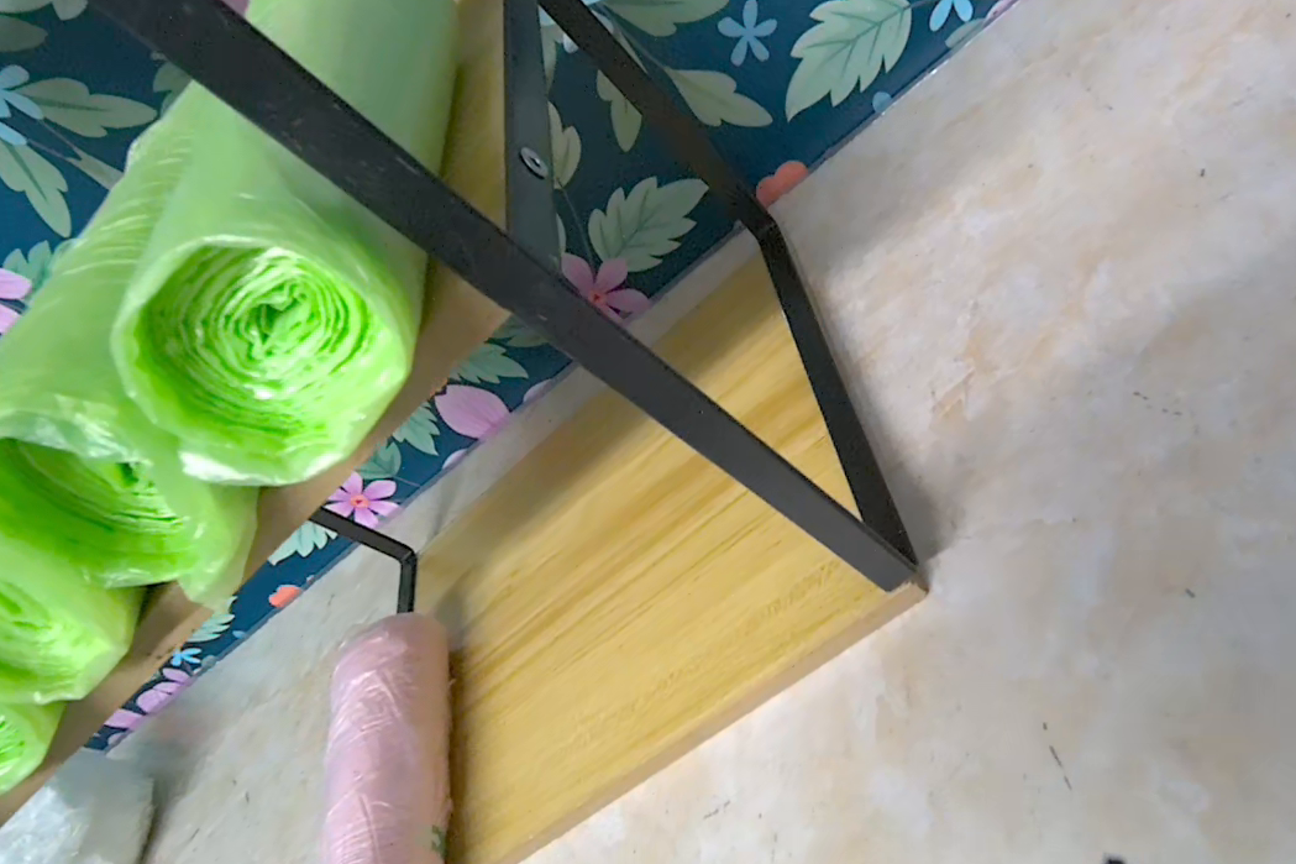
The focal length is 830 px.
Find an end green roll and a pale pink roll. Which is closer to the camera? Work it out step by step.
End green roll: at (269, 324), depth ≈ 15.4 cm
Pale pink roll: at (384, 823), depth ≈ 32.8 cm
Depths: 15.4 < 32.8
Closer to the camera: end green roll
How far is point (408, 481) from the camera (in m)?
0.59
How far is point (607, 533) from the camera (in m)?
0.39
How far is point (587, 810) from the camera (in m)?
0.33
